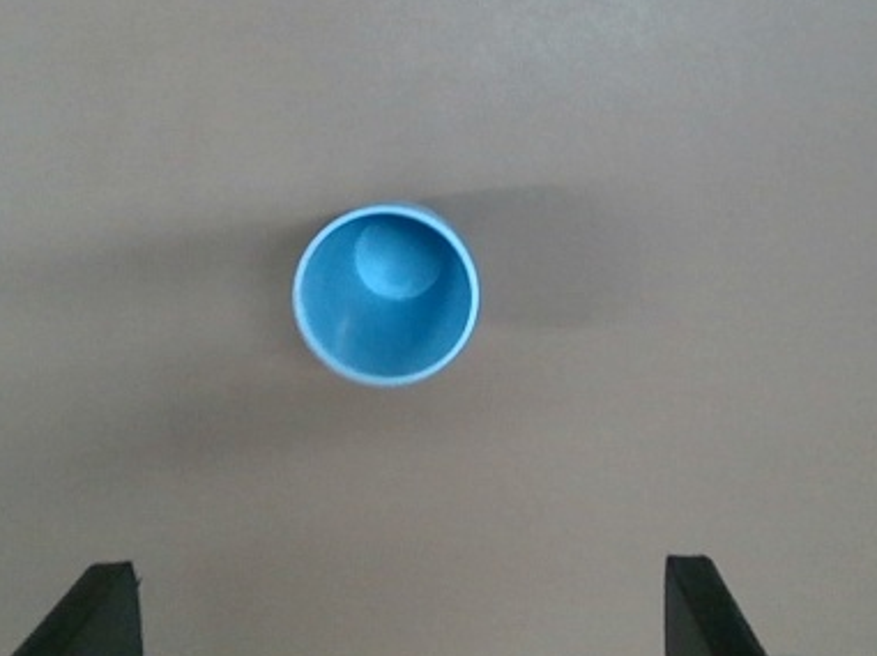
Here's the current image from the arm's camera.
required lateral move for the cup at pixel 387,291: Left
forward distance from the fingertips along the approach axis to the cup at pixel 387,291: 32 centimetres
